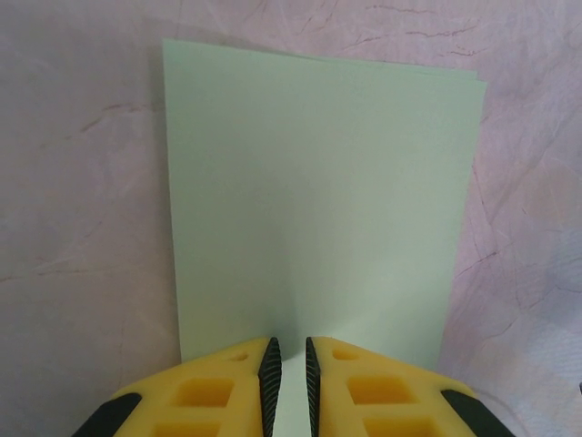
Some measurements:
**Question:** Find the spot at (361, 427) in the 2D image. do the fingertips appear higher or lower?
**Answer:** In the 2D image, the fingertips appear higher than the spot at (361, 427).

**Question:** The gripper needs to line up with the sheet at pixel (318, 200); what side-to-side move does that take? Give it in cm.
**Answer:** Probably 0.7 centimeters to the right.

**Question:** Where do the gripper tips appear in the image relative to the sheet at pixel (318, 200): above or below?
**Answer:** In the image, the gripper tips are below the sheet at pixel (318, 200).

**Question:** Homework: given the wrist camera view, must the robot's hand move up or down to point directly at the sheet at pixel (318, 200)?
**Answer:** Up.

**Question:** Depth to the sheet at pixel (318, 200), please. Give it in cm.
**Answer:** It's roughly 8.7 centimeters from the lens.

